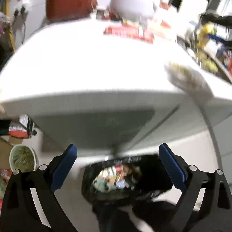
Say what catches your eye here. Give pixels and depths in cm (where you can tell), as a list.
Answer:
- black trash bag [126,180]
- green bowl [23,158]
- white table [90,71]: 13.4 cm

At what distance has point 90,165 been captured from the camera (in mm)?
431

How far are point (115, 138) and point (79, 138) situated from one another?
0.468ft

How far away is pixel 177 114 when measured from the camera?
1.042ft

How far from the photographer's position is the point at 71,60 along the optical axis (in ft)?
0.46

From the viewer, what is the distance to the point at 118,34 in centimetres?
21.3

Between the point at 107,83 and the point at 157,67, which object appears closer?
the point at 107,83

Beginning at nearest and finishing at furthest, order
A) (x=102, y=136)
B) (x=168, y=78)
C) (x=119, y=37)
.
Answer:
(x=168, y=78) → (x=119, y=37) → (x=102, y=136)

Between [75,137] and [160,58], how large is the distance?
0.34 metres

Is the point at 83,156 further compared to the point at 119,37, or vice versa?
the point at 83,156

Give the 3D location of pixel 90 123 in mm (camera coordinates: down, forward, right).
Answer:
(20, 268, -64)

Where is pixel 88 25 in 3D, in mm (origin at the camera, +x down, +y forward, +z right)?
(-284, 247, -88)

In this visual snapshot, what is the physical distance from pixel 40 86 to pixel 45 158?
833 mm

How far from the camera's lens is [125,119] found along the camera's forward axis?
0.28m

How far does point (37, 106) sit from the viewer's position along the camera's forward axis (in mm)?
120

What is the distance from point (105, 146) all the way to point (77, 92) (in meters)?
0.46

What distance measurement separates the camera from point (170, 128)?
462 millimetres

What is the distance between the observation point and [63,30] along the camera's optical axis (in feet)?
0.68
